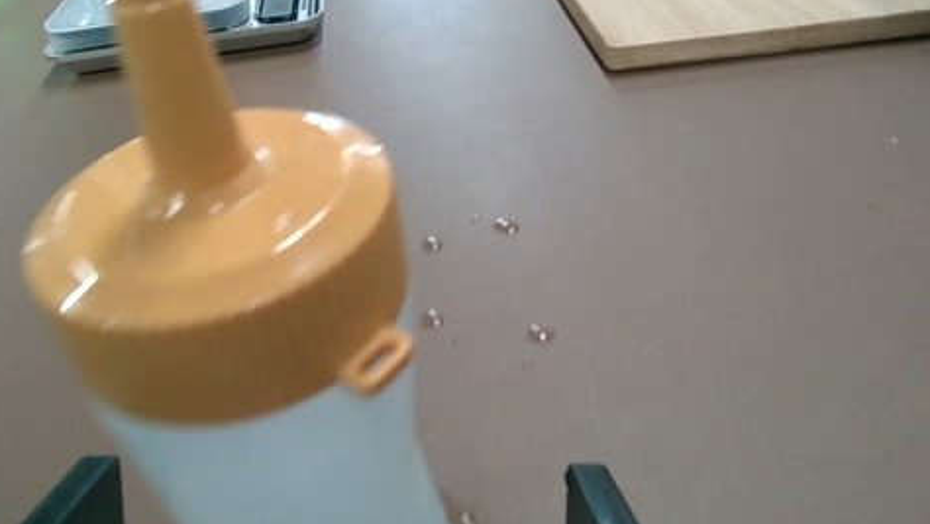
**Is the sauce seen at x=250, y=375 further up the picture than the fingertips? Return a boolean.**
True

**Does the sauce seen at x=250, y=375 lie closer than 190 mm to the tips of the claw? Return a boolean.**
True

